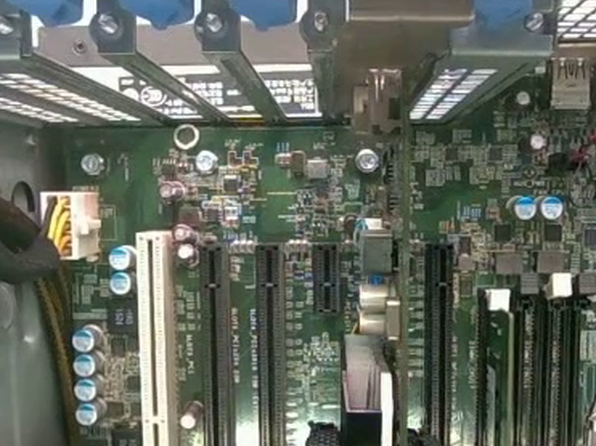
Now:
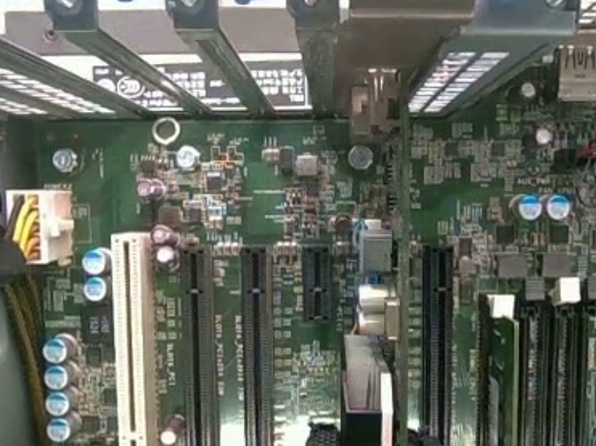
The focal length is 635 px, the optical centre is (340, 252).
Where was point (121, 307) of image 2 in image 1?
[144, 300]
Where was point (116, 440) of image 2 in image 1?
[139, 424]
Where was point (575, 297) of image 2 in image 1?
[567, 292]
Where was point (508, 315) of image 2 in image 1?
[504, 308]
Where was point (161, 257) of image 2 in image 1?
[182, 254]
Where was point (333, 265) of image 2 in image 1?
[341, 262]
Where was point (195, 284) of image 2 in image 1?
[213, 279]
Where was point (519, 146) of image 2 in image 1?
[515, 151]
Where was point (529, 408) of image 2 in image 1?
[525, 396]
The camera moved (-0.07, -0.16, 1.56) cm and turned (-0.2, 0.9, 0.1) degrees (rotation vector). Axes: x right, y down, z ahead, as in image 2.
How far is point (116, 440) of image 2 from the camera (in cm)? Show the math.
Match in image 1: (139, 424)
Lens distortion: small
Without the rotation = (139, 424) rotated by (0.2, -0.9, -0.1) degrees = (128, 423)
Parallax in y = 423 - 440 = -17 px
Pixels from centre = 423 - 252 = 171 px
Depth = (focal length * move down - pixels from centre * move ahead) / parallax = (635 * (-0.16) - 171 * 1.56) / (-17) = (-101.6 - 266.76) / (-17) = -368.36 / (-17) = 21.7 cm
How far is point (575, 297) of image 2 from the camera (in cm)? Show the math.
Match in image 1: (567, 292)
Lens distortion: small
Without the rotation = (567, 292) rotated by (0.2, -0.9, -0.1) degrees = (556, 289)
Parallax in x = 556 - 575 = -19 px
Pixels from centre = 556 - 340 = 216 px
Depth = (focal length * move right - pixels from centre * move ahead) / parallax = (635 * (-0.07) - 216 * 1.56) / (-19) = (-44.45 - 336.96) / (-19) = -381.41 / (-19) = 20.1 cm
